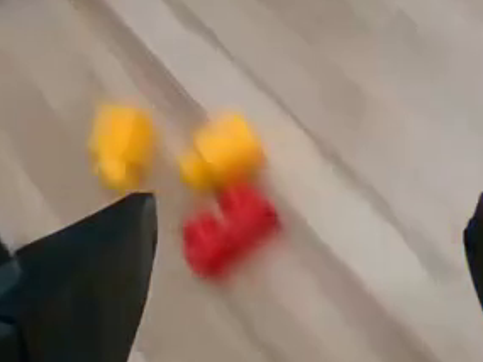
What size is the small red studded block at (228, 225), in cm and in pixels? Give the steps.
Physical span ≈ 6.4 cm
Edges: (186, 261), (263, 198)
Span in pixels = √((263 − 186)² + (261 − 198)²) = 99 px
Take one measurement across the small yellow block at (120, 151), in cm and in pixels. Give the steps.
Physical span ≈ 6.0 cm
Edges: (113, 188), (129, 107)
Span in pixels = √((129 − 113)² + (188 − 107)²) = 83 px
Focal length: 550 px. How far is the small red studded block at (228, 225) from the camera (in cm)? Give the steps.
Distance from the camera = focal length × physical span ÷ span in pixels = 550 × 6.4 ÷ 99 = 35.6 cm
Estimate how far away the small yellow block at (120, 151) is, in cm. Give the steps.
Distance from the camera = focal length × physical span ÷ span in pixels = 550 × 6.0 ÷ 83 = 39.8 cm
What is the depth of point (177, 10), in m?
0.453
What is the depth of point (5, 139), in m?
0.446
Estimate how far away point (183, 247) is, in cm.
37.6
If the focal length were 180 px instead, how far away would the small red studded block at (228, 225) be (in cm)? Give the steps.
Distance from the camera = focal length × physical span ÷ span in pixels = 180 × 6.4 ÷ 99 = 11.6 cm
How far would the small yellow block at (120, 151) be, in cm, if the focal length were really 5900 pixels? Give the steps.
Distance from the camera = focal length × physical span ÷ span in pixels = 5900 × 6.0 ÷ 83 = 426.5 cm
